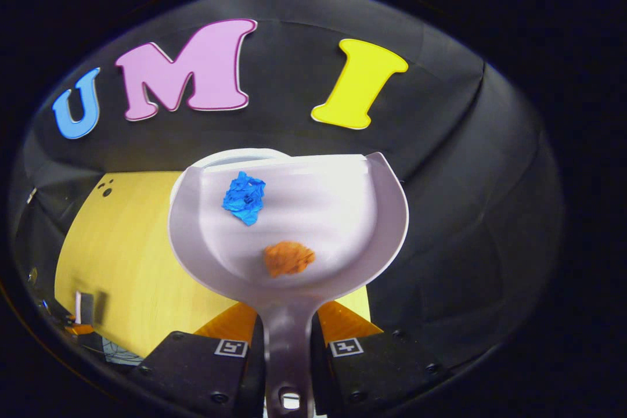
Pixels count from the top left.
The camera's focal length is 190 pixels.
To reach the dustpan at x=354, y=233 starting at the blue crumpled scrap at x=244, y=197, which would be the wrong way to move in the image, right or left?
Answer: left
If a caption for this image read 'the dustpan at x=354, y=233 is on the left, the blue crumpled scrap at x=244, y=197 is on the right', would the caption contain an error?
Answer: yes
